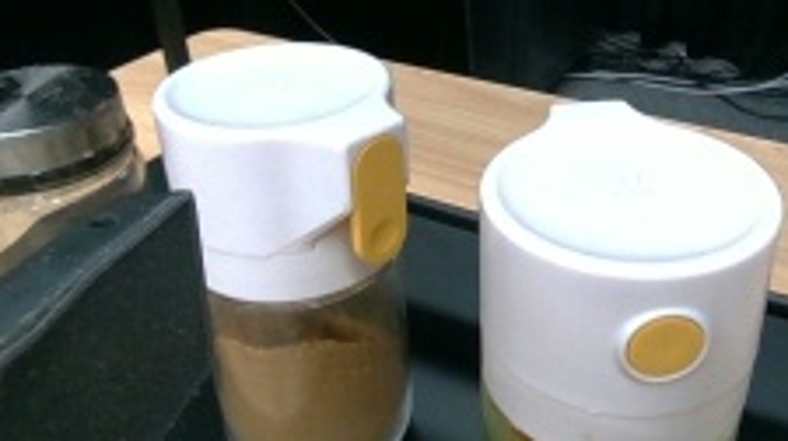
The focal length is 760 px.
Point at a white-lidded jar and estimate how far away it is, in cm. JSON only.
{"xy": [632, 225], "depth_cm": 13.1}
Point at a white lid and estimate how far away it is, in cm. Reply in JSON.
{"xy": [278, 120], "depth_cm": 15.9}
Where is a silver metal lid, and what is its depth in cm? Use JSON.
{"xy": [33, 120], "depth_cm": 21.0}
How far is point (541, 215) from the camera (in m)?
0.13
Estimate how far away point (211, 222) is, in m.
0.16
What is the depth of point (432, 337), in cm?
26.4
